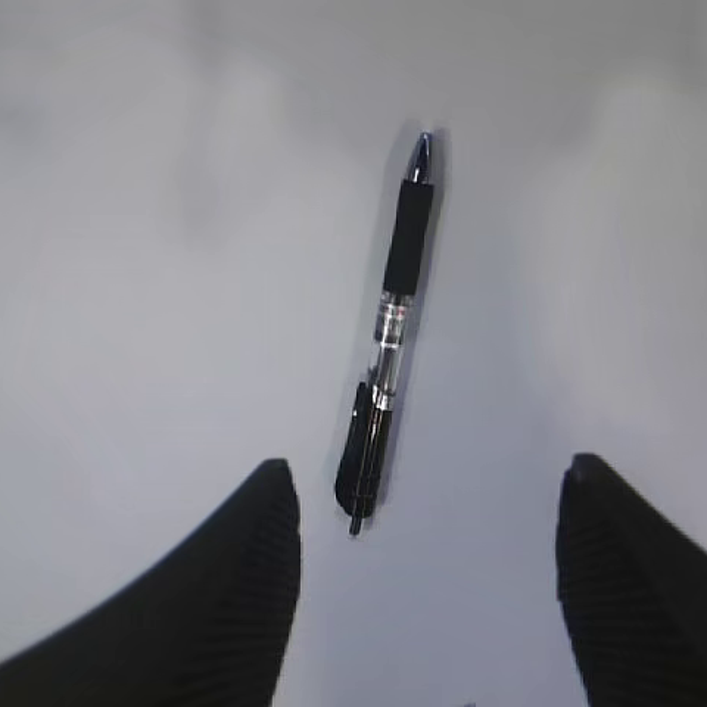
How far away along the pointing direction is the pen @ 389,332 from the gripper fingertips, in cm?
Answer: 12.5 cm
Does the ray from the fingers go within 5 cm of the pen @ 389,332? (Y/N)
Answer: Y
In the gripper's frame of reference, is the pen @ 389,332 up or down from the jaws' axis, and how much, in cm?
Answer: down by 3.1 cm
